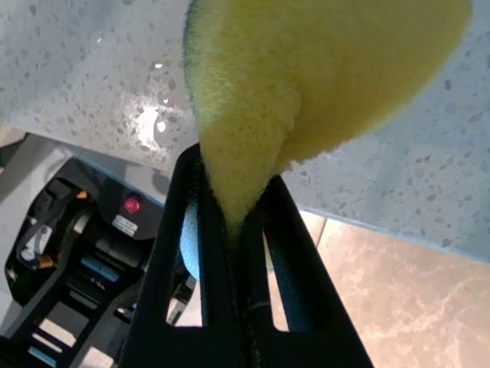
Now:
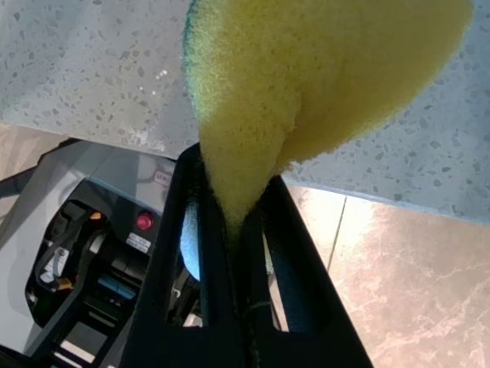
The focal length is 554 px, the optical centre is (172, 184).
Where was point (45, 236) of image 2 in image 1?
[28, 212]
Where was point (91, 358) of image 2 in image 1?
[72, 341]
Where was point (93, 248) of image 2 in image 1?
[77, 228]
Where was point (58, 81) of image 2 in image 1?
[76, 86]
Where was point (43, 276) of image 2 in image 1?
[24, 253]
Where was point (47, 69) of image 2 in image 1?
[64, 72]
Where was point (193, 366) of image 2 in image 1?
on the gripper
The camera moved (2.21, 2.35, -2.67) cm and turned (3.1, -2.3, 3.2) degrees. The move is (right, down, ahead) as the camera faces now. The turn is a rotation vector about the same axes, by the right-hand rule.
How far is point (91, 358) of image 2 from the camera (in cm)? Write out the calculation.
Same point in image 1: (72, 341)
Lens distortion: small
Corrected for the turn = (72, 341) rotated by (-3.1, 2.3, -3.2) degrees = (103, 378)
Parallax in y = 378 - 358 = 20 px
Pixels from centre = 378 - 184 = 194 px
Depth = (focal length × move down - pixels from centre × move ahead) / parallax = (554 × 2.35 - 194 × (-2.67)) / 20 = (1301.9 - (-517.98)) / 20 = 1819.88 / 20 = 91.0 cm
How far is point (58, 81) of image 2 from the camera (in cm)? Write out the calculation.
Same point in image 1: (76, 86)
Lens distortion: small
Corrected for the turn = (76, 86) rotated by (-3.1, 2.3, -3.2) degrees = (95, 122)
Parallax in y = 122 - 81 = 41 px
Pixels from centre = 122 - 184 = -62 px
Depth = (focal length × move down - pixels from centre × move ahead) / parallax = (554 × 2.35 - (-62) × (-2.67)) / 41 = (1301.9 - 165.54) / 41 = 1136.36 / 41 = 27.7 cm
